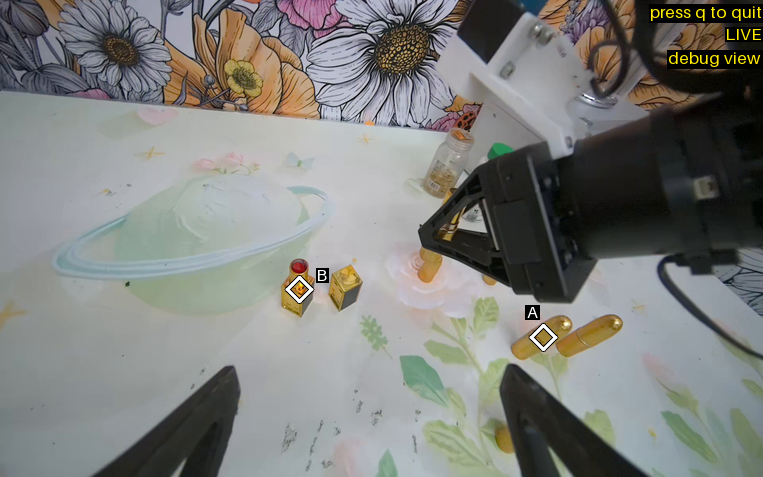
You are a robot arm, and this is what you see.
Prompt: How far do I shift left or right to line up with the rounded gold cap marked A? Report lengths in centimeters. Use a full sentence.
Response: The sideways correction needed to align the end effector with the rounded gold cap marked A is 16.5 centimetres right.

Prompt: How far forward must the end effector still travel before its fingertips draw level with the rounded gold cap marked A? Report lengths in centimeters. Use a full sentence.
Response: In the pointing direction, the distance still to close between the jaws and the rounded gold cap marked A is 12.7 centimetres.

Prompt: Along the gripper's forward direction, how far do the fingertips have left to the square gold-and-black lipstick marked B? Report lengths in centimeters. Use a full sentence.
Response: The square gold-and-black lipstick marked B lies ahead of the gripper tips, along the gripper axis, by 13.2 centimetres.

